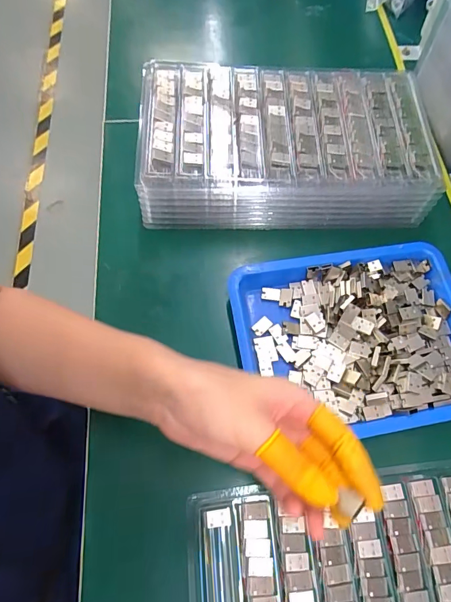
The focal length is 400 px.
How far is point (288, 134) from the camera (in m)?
0.393
